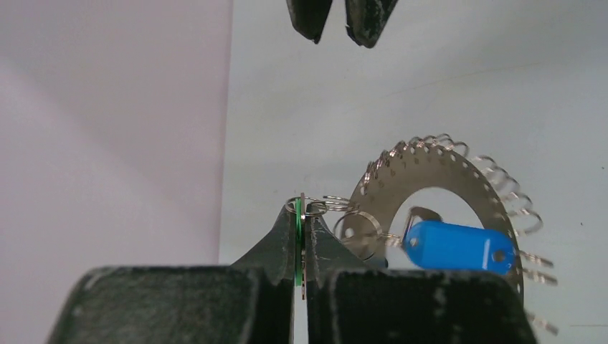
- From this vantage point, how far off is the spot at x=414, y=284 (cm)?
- It's roughly 3.3 cm from the lens.
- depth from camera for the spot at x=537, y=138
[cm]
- Depth: 31.4 cm.
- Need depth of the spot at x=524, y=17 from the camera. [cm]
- Depth: 32.9 cm.
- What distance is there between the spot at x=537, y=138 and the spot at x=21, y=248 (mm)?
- I'd say 726 mm.
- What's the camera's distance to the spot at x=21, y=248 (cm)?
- I'd say 48.3 cm.
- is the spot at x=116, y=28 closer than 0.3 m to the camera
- no
